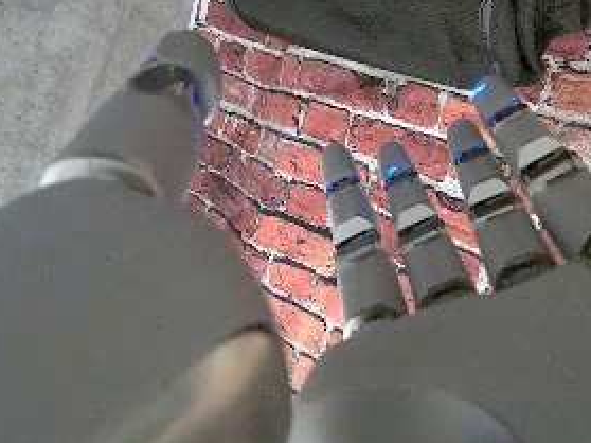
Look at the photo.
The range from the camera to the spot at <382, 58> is 0.387 metres.
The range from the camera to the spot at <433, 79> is 0.371 metres.
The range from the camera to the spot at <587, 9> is 0.260 metres.
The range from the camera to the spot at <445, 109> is 0.683 metres.
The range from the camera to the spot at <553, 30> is 0.298 metres.
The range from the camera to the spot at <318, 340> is 0.857 metres.
